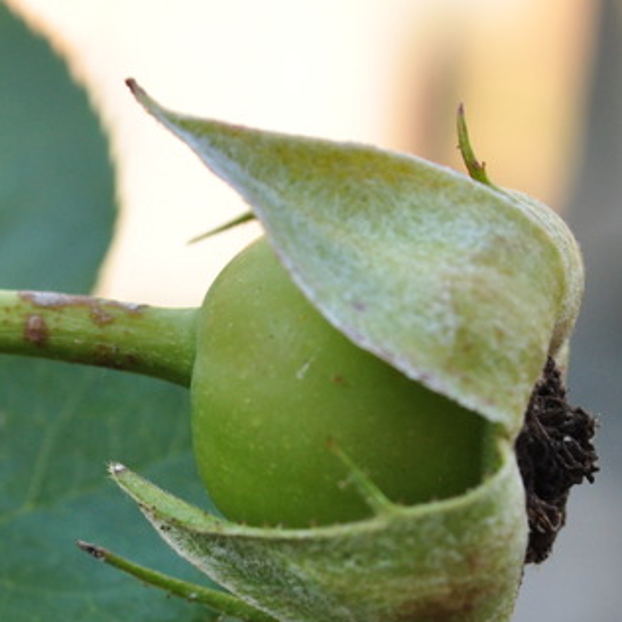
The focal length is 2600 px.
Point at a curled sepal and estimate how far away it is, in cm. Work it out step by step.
Position in the image: (406, 256)
Endpoints: (130, 87), (559, 347)
Size in the image = √((559 - 130)² + (347 - 87)²) = 502 px
Physical size ≈ 2.2 cm
Distance from the camera = focal length · physical size / size in the image = 2600 · 2.2 / 502 = 11.4 cm
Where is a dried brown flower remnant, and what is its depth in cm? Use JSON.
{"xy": [554, 459], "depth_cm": 12.0}
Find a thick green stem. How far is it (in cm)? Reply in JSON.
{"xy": [8, 325], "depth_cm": 11.1}
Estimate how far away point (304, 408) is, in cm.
11.0
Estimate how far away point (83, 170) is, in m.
0.159
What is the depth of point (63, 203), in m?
0.158
